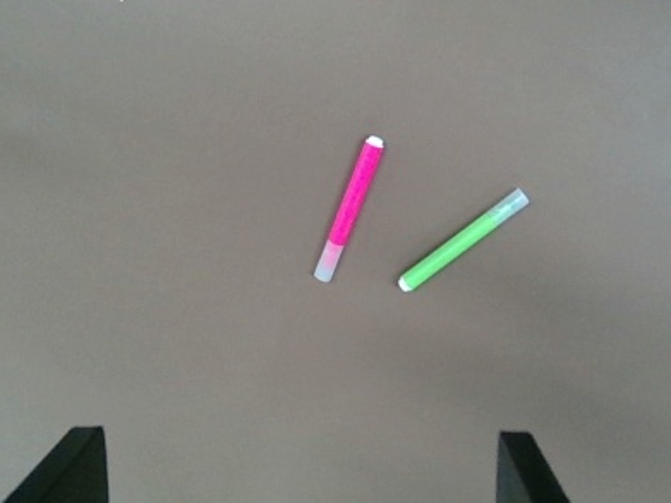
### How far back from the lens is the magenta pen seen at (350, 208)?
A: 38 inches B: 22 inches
B: 22 inches

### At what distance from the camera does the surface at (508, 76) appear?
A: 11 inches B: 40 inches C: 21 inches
C: 21 inches

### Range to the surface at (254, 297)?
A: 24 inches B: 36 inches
A: 24 inches

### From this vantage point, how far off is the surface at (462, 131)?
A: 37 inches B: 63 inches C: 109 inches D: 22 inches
D: 22 inches

